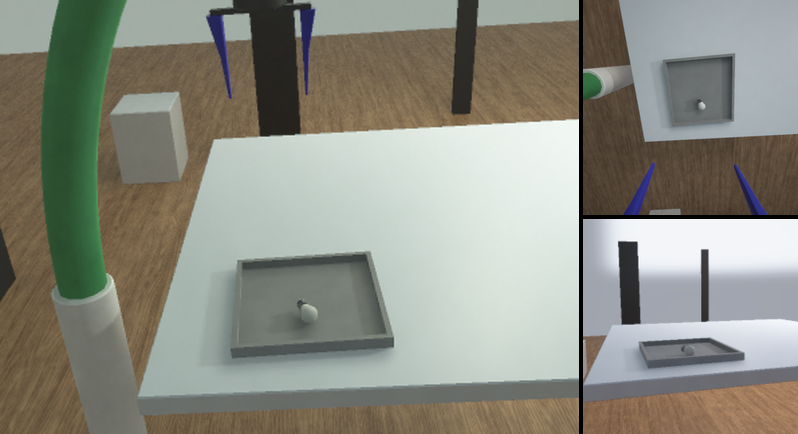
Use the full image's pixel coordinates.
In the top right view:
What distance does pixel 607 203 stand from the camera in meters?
1.443

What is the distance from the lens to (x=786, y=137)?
1205mm

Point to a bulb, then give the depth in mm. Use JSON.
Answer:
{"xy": [700, 104], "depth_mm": 432}

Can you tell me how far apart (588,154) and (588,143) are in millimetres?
115

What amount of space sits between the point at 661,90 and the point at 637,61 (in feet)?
0.361

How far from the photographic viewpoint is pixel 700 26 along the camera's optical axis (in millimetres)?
382

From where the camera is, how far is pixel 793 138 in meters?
1.212

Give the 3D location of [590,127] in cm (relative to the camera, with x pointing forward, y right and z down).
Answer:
(115.1, -83.5, 16.8)

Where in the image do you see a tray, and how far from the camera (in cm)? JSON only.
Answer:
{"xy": [702, 84], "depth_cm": 43.1}

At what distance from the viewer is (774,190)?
1413 millimetres

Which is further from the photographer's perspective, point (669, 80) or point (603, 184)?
point (603, 184)

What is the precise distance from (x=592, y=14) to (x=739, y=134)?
44.83 inches

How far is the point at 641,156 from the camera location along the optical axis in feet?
4.109

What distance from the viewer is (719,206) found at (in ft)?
4.839

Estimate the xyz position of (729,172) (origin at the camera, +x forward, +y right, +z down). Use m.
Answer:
(1.326, 0.375, 0.626)

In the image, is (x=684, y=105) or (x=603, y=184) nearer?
(x=684, y=105)

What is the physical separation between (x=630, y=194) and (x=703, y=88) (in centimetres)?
150.0

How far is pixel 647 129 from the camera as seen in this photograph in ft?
1.585

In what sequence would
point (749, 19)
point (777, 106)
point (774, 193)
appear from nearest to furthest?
1. point (749, 19)
2. point (777, 106)
3. point (774, 193)
